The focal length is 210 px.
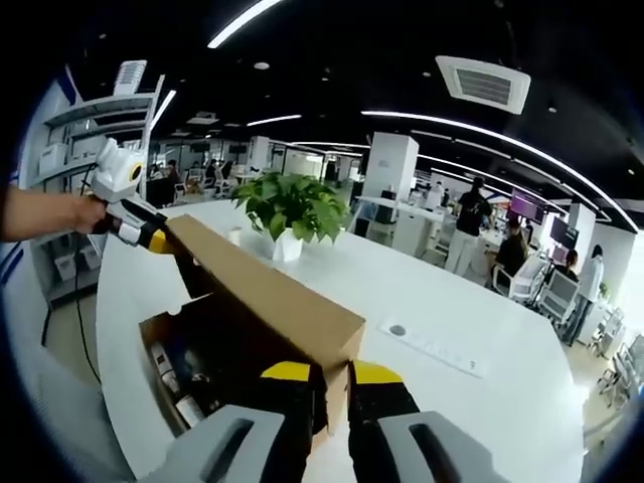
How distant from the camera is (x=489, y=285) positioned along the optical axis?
2.183 meters

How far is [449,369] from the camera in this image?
1.185 feet

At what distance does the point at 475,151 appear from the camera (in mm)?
4321

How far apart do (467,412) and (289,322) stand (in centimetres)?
39.3

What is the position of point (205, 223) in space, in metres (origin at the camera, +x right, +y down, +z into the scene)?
(-0.656, -0.186, 0.976)

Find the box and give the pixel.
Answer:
(201,367)

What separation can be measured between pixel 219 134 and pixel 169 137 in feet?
5.544

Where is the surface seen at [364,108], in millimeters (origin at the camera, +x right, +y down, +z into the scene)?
(724, -3181, 3626)

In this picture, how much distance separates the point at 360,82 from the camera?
2.544m

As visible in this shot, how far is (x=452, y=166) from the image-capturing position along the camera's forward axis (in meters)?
5.393

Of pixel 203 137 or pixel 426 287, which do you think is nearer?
pixel 426 287

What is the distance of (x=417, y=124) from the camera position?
4084 millimetres

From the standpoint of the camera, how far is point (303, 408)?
0.202ft

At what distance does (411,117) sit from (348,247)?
3868mm

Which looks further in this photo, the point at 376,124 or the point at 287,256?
the point at 376,124

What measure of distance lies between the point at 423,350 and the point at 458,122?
415.6 centimetres

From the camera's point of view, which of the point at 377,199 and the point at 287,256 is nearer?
the point at 287,256

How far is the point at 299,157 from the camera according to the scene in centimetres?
604.2
